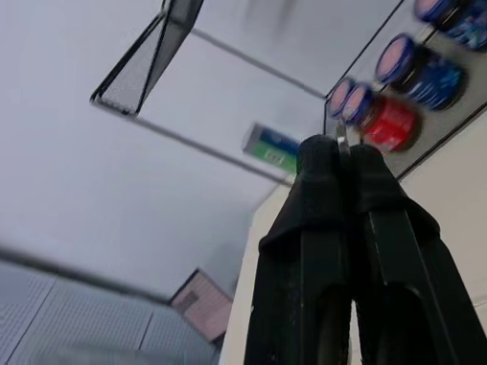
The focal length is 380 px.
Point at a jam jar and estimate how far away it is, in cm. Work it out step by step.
Position in the image: (411, 68)
Opposite edges: (383, 52), (458, 97)
Span in the image = √((458 - 383)² + (97 - 52)²) = 87 px
True span ≈ 9.1 cm
Depth = focal length · true span / span in the image = 380 · 9.1 / 87 = 39.7 cm
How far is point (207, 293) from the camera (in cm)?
108.2
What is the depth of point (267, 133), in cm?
61.2
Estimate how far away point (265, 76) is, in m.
0.634
